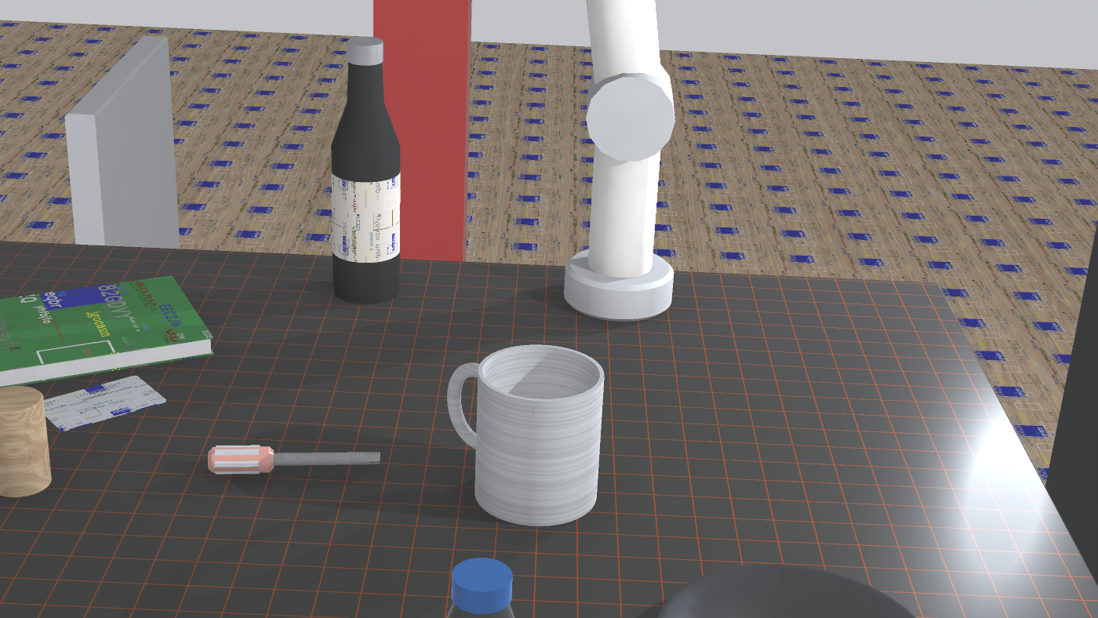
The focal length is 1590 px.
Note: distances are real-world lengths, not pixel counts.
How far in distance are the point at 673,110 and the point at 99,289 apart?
1.704ft

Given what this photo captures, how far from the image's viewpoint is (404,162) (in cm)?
353.5

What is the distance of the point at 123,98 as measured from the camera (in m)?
2.59

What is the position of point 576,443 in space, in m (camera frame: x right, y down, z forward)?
(0.018, 0.091, 1.071)

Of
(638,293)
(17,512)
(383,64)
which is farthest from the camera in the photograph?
(383,64)

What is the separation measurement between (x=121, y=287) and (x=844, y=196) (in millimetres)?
3266

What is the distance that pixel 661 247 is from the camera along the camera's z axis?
400.6 cm

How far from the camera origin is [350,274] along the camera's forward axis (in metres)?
1.40

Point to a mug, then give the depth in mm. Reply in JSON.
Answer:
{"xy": [532, 435], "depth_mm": 1060}

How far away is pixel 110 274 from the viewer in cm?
144.8

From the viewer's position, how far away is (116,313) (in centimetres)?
133.6

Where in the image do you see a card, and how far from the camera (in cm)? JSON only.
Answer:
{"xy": [100, 402], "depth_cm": 122.2}

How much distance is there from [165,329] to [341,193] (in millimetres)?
192

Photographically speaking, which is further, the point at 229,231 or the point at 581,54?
the point at 581,54

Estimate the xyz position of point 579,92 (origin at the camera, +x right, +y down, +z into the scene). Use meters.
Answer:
(0.102, -0.711, 5.223)

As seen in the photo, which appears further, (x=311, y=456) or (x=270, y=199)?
(x=270, y=199)

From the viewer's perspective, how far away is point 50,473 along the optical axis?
1.11 meters

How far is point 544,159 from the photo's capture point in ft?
15.06

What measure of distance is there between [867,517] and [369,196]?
0.52 metres
